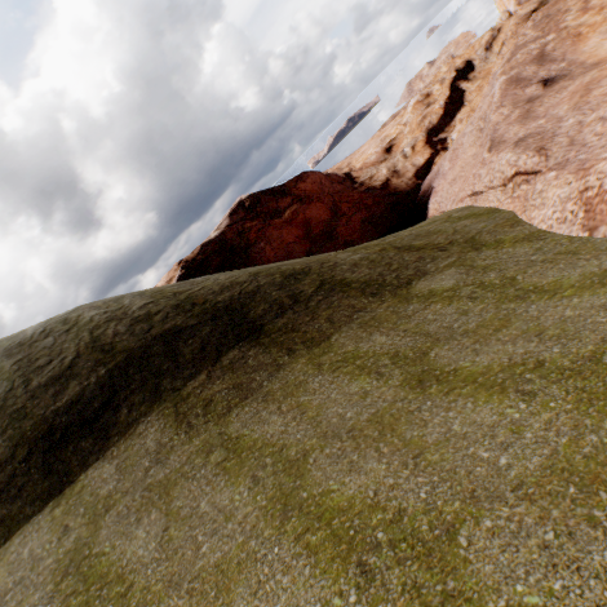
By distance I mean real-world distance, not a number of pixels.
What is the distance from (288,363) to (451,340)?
3.96m

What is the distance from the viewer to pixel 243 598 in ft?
17.0

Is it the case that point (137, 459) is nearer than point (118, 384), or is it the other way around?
point (137, 459)

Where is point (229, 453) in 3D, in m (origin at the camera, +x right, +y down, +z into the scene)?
(-1.51, 2.92, 8.35)

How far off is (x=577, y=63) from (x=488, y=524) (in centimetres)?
2336

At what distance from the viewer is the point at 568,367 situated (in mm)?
6150

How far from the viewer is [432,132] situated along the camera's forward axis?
3736 cm

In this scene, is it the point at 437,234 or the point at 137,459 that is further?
the point at 437,234

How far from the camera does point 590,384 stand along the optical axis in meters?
5.60

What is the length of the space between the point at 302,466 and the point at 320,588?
2.33m

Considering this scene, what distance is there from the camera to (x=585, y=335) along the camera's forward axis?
22.0 ft

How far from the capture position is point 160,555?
6.72m

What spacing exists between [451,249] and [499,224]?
6.32ft

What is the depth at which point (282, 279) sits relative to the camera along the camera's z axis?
48.7ft

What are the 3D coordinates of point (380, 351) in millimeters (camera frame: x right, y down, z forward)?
(1651, 1021, 9564)

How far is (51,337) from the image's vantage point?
14668mm

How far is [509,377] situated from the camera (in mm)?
6627

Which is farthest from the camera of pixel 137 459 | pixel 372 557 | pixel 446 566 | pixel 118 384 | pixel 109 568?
pixel 118 384

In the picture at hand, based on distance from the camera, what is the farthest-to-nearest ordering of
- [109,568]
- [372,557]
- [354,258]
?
[354,258], [109,568], [372,557]

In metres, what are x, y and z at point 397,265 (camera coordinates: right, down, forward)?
(2.97, -1.31, 13.77)

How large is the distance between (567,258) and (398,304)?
3.85m

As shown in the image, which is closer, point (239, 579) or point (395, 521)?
point (395, 521)

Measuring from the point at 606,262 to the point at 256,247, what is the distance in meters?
20.4
